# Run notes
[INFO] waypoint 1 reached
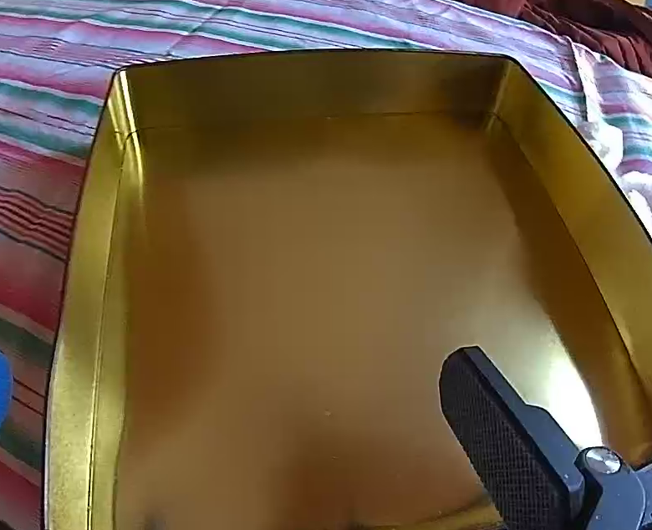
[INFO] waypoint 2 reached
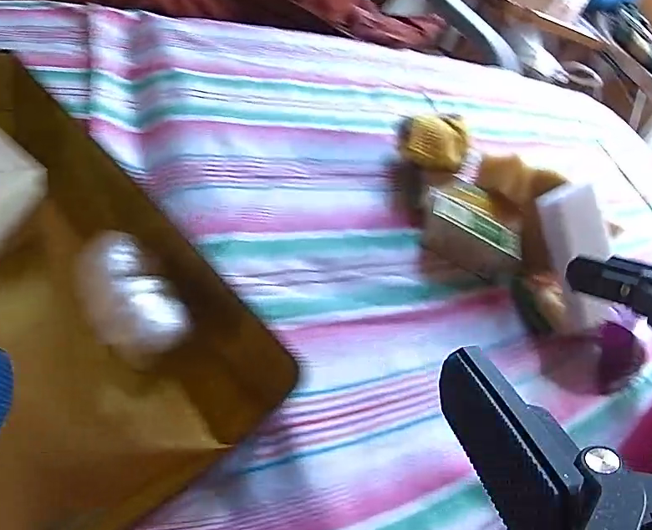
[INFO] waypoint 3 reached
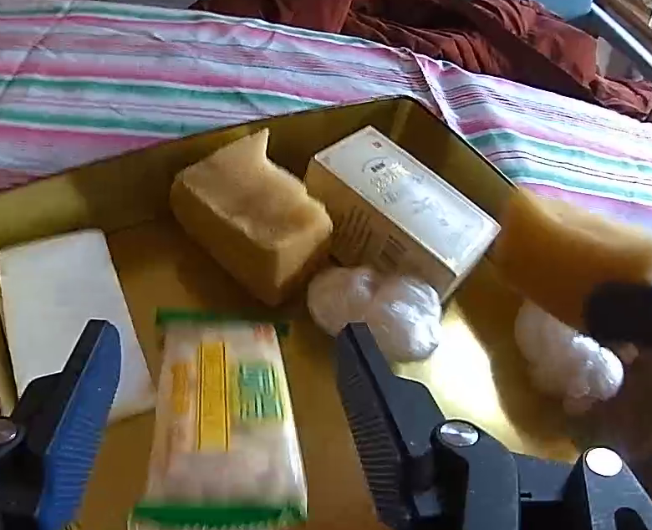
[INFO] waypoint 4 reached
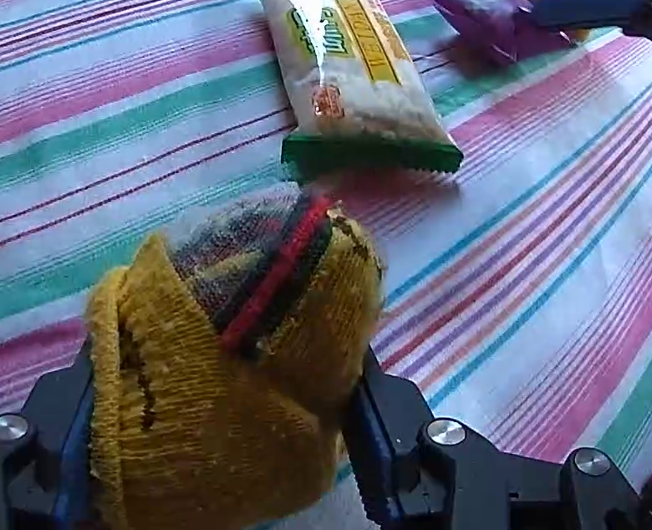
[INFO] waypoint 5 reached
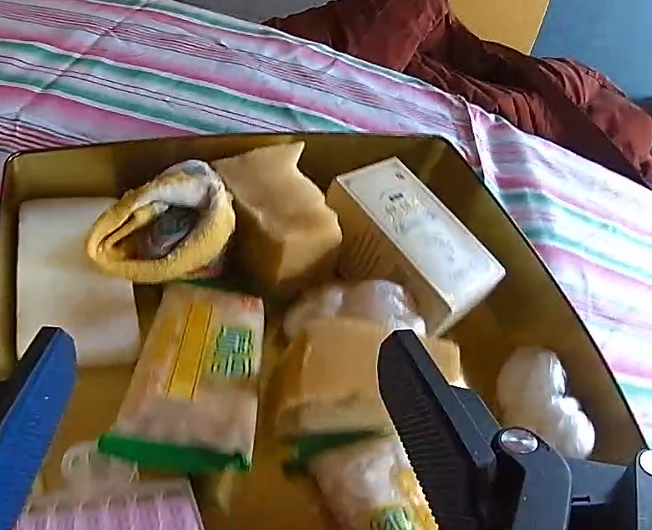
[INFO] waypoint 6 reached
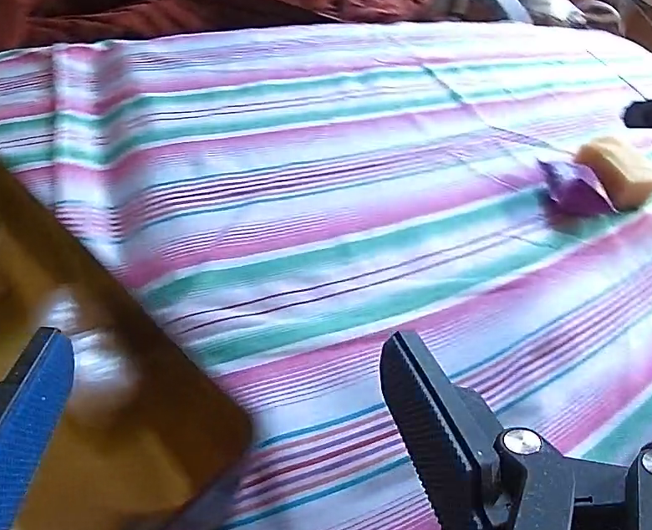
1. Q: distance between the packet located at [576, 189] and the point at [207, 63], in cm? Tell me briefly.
The distance is about 33.1 centimeters.
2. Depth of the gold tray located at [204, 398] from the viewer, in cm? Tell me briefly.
It's roughly 19.1 centimeters from the lens.
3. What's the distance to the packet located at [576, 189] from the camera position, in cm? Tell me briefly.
Close to 36.0 centimeters.
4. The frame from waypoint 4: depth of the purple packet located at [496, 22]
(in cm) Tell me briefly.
20.9 centimeters.
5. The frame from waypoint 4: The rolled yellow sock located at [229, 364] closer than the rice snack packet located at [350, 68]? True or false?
true
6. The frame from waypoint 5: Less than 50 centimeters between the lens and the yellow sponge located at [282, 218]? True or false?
true
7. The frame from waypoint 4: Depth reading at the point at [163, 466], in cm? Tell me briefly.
It's 7.8 centimeters away.
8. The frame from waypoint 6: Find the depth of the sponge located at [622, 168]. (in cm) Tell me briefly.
It's 37.3 centimeters away.
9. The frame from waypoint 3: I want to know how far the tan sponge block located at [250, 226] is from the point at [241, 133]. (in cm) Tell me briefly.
Just about 6.6 centimeters.
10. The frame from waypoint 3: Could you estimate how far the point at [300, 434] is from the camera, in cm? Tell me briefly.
About 22.2 centimeters.
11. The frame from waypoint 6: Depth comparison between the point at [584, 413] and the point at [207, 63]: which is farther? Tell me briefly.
The point at [207, 63] is more distant.
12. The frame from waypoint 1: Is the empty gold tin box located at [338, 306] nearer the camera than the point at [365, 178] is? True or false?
true
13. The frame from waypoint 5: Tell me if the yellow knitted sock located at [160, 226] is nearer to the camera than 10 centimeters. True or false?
false
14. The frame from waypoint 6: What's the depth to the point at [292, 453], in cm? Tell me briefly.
21.8 centimeters.
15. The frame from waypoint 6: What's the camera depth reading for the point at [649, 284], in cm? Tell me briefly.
The point at [649, 284] sits about 33.6 centimeters away.
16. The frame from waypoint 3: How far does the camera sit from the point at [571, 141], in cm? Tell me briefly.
About 47.0 centimeters from the camera.
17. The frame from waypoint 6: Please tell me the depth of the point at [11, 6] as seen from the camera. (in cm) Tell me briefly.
Depth: 44.9 centimeters.
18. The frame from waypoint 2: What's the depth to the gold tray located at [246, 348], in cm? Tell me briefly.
About 22.2 centimeters.
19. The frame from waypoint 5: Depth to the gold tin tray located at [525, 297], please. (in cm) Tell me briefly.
Roughly 29.2 centimeters.
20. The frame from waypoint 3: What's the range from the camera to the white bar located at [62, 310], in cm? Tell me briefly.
Somewhere near 20.6 centimeters.
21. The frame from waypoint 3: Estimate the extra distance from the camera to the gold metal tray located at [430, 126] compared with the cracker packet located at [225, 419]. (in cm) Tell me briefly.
Approximately 14.4 centimeters.
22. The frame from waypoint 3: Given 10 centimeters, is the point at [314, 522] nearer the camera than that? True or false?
false
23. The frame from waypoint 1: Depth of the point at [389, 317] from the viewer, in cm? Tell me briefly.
I'd say 25.4 centimeters.
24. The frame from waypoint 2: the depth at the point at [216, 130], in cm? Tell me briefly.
It's 36.7 centimeters away.
